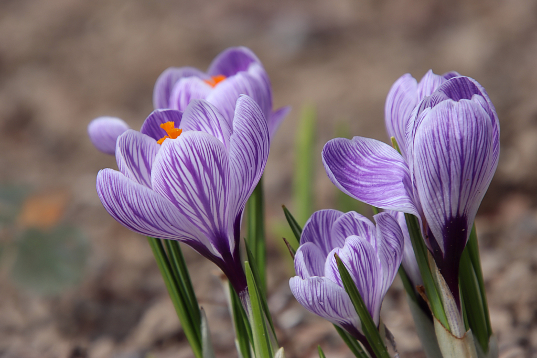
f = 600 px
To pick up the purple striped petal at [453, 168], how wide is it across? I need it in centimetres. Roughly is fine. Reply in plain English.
Around 2 cm across.
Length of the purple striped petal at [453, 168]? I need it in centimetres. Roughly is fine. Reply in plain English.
Somewhere around 4 cm.
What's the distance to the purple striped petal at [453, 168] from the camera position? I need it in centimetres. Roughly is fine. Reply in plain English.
It's roughly 14 cm from the lens.
